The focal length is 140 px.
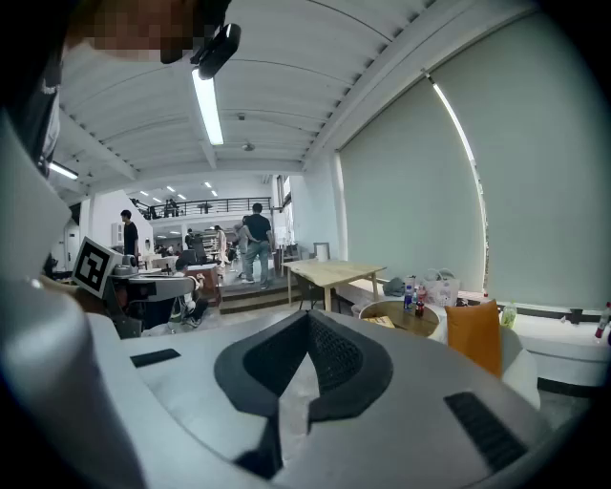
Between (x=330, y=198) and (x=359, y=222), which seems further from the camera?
(x=330, y=198)

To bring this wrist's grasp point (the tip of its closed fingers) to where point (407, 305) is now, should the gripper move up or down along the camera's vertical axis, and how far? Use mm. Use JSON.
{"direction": "down", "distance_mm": 463}

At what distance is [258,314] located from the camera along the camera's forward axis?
206.3 centimetres

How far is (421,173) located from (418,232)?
0.57 m

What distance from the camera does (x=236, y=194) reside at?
538.0 cm

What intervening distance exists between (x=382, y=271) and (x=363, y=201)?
97.1 centimetres

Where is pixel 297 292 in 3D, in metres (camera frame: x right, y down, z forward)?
(-0.184, 0.958, 2.532)

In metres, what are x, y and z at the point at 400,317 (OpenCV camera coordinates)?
(0.760, 0.634, 0.979)

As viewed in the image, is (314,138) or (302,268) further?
(314,138)

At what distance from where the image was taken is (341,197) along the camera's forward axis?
7.430ft

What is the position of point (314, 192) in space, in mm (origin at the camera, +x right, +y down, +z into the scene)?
(144, -975, 2860)

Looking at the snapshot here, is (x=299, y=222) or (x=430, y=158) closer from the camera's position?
(x=430, y=158)

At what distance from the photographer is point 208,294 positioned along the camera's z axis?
225.8 cm

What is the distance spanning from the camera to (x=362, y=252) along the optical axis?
2021 millimetres

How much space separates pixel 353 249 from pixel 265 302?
5.559ft

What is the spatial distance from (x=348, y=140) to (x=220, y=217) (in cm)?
545.0

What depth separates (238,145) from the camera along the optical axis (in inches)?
87.44

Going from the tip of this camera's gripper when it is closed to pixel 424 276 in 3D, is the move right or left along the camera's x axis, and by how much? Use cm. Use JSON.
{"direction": "right", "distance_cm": 115.7}

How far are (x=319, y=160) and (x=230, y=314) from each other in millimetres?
3118

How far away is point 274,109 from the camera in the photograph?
5.101ft

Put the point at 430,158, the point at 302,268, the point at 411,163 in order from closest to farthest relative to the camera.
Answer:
the point at 430,158
the point at 411,163
the point at 302,268

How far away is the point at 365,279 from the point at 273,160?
119.09 inches

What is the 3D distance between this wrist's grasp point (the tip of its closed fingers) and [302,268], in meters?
1.67

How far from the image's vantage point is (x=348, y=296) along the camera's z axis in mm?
2075

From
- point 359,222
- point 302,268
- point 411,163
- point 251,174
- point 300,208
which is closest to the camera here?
point 411,163

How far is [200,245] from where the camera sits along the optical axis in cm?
329.9

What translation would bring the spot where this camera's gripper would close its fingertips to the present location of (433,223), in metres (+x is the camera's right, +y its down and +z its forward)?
(1.150, -0.208, 0.951)
